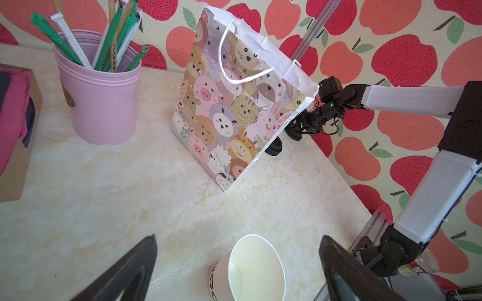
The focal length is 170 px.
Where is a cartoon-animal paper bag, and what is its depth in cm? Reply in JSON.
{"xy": [246, 90], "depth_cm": 27.7}
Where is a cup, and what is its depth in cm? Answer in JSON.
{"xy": [246, 276], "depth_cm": 31.7}
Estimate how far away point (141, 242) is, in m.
0.09
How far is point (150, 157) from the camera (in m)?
0.37
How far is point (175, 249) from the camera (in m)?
0.29
